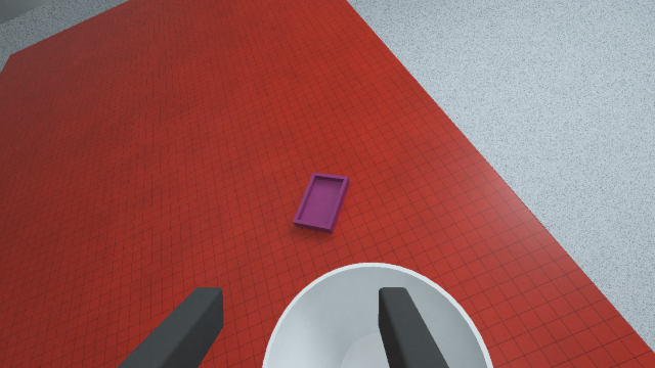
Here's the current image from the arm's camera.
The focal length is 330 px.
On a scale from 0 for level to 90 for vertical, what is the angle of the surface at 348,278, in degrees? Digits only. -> 75
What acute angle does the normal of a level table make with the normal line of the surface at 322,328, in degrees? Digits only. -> 65
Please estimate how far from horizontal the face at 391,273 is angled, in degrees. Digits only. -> 76
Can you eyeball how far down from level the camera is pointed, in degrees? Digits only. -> 53
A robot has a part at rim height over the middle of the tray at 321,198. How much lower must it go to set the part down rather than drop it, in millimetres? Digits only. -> 8
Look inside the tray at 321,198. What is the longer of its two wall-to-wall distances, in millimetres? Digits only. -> 63
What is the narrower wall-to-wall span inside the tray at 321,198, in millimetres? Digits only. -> 39
